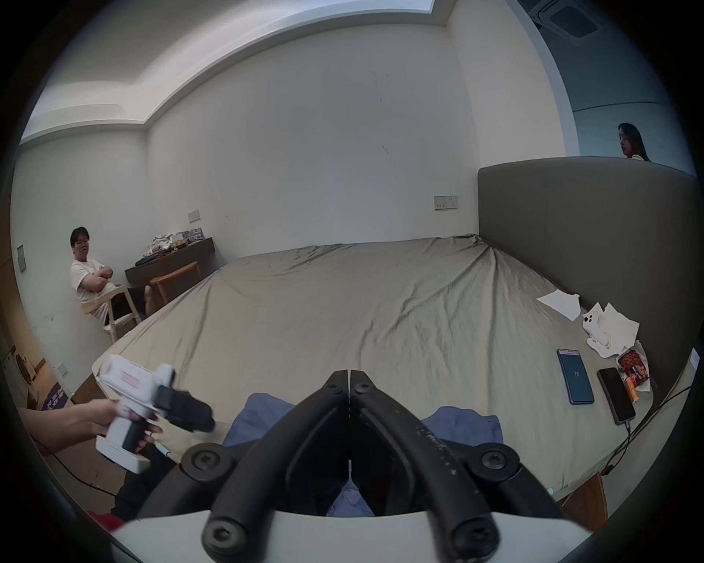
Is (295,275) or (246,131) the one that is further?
(246,131)

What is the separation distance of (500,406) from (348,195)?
141.5cm

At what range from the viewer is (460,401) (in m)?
0.308

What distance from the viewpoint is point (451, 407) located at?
0.825 feet

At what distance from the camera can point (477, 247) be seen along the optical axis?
110.1cm

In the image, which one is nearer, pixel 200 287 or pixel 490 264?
pixel 490 264

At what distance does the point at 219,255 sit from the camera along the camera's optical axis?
170.7 centimetres

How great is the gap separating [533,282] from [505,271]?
5.88 inches

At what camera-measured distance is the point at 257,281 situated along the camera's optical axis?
103.0cm

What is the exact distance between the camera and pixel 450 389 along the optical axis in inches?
13.42

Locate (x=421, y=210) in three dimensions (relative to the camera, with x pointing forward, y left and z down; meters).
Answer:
(1.352, -0.484, -0.504)

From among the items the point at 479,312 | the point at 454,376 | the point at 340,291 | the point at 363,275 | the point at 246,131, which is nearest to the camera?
the point at 454,376

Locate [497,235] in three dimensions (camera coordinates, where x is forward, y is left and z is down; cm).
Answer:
(103.0, -86.9, -28.1)

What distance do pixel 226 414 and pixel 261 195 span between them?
1.532 m

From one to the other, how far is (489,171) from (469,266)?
2.251 feet

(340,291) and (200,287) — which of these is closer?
(340,291)

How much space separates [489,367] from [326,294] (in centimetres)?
59.8

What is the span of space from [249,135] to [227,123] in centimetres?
29.4

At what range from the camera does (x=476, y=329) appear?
18.83 inches

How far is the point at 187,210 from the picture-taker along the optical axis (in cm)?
154.7

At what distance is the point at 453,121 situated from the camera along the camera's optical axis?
104.9 cm

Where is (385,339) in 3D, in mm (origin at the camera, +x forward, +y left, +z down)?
(512, -83, 145)

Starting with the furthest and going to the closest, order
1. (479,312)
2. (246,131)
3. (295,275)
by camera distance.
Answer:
(246,131)
(295,275)
(479,312)
